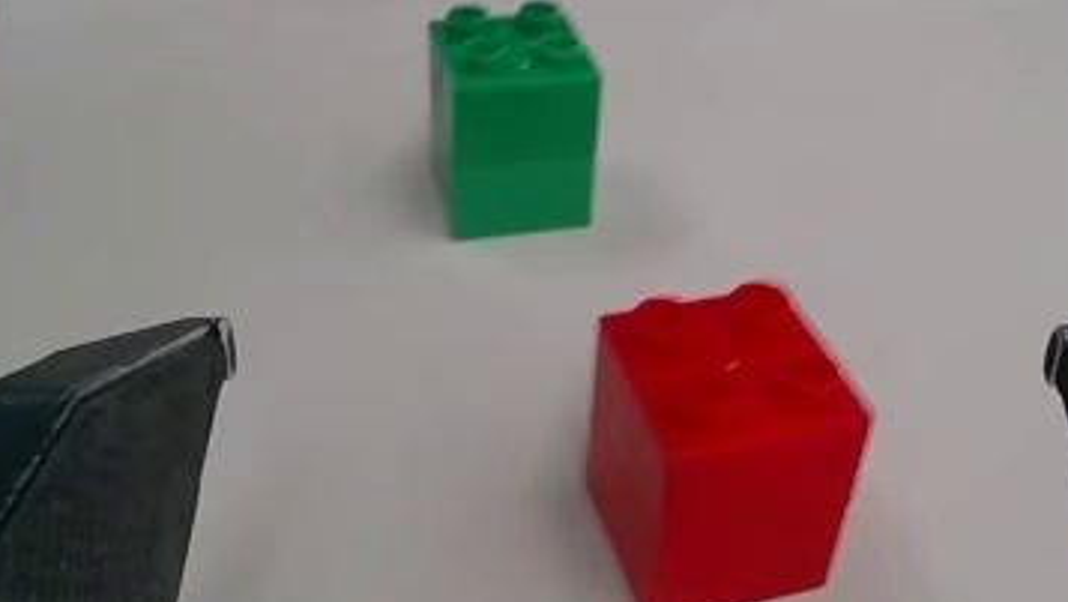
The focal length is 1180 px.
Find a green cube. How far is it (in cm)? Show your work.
Location: (516, 82)
Endpoints: (516, 13), (516, 232)
Apparent span = 232 - 13 = 219 px
Physical span ≈ 4.7 cm
Distance from the camera = focal length · physical span / apparent span = 1180 · 4.7 / 219 = 25.3 cm
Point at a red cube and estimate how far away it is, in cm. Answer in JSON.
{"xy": [728, 420], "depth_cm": 16.2}
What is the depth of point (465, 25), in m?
0.246
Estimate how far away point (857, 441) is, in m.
0.165
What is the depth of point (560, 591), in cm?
18.2
